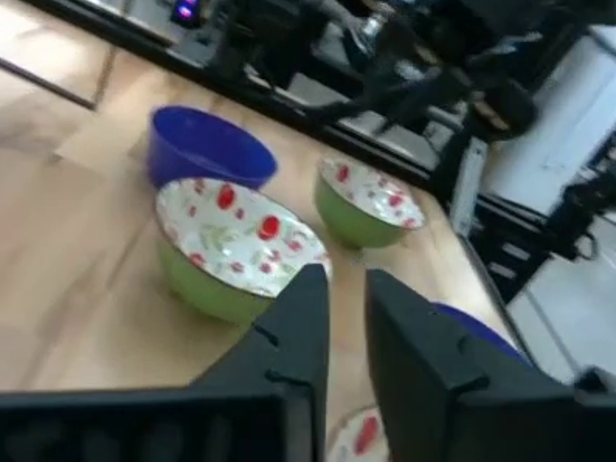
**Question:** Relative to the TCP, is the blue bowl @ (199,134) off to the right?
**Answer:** No.

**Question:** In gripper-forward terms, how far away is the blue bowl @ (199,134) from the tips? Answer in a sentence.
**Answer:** Projected onto the approach axis, the distance from the fingertips to the blue bowl @ (199,134) comes to 14.4 in.

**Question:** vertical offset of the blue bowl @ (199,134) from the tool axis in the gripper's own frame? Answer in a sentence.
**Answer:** The up/down offset of the blue bowl @ (199,134) from the tool axis, in the gripper's own frame, is 1.8 in down.

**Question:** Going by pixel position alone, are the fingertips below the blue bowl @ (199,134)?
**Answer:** Yes.

